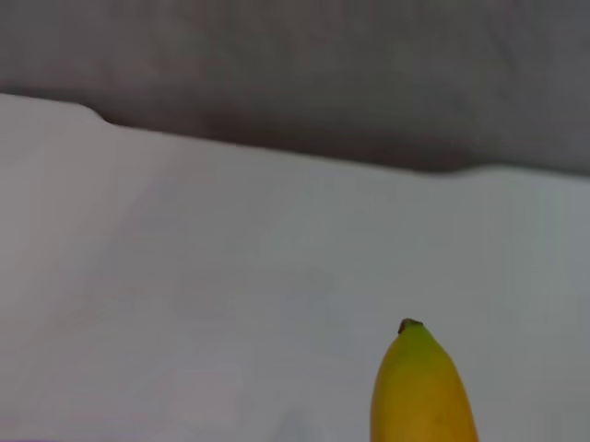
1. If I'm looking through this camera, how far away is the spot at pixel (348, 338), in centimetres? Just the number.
34.5
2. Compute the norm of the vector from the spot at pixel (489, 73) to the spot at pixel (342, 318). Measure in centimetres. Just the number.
21.1
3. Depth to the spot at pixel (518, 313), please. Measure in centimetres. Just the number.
34.8
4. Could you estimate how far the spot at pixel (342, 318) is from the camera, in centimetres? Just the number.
35.6
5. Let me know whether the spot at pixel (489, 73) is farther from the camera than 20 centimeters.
Yes
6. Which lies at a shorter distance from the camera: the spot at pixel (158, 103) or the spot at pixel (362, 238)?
spot at pixel (362, 238)
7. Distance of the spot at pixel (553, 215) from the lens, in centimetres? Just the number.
39.7
